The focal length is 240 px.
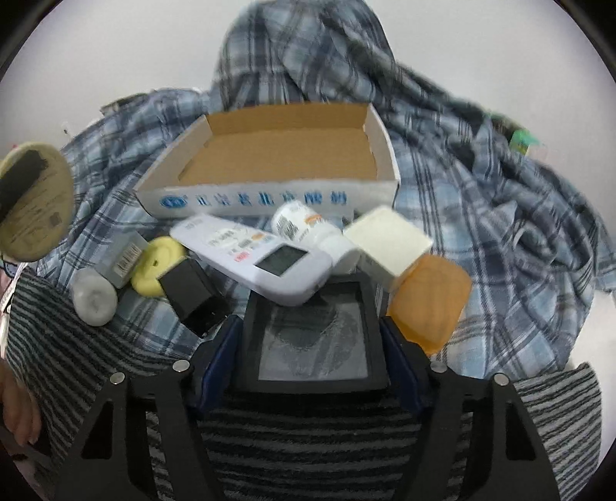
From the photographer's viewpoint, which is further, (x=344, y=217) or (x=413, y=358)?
(x=344, y=217)

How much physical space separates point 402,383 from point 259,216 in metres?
0.167

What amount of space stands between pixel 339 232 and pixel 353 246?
1.4 centimetres

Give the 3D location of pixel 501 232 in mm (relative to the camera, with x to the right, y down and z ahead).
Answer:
(156, -20, 142)

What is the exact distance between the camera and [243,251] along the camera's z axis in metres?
0.135

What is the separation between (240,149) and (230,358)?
0.272 meters

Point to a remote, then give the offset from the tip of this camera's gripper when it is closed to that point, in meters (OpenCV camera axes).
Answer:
[266, 256], offset (-0.023, -0.037, -0.002)

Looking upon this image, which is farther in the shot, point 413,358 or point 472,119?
point 472,119

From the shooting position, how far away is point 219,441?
0.309 ft

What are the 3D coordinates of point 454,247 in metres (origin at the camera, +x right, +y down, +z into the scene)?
(0.119, -0.008, 0.164)

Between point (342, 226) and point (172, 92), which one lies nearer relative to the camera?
point (342, 226)

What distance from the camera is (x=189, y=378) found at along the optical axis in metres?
0.066

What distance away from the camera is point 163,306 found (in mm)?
153

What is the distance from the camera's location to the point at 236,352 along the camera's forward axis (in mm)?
96

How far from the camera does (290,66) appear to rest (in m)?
0.233

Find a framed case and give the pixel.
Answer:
(314, 343)

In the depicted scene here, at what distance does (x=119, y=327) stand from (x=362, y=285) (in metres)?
0.187

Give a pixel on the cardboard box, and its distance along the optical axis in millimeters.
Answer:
(270, 197), 178 millimeters

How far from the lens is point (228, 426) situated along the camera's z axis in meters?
0.101

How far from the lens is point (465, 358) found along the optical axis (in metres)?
0.107
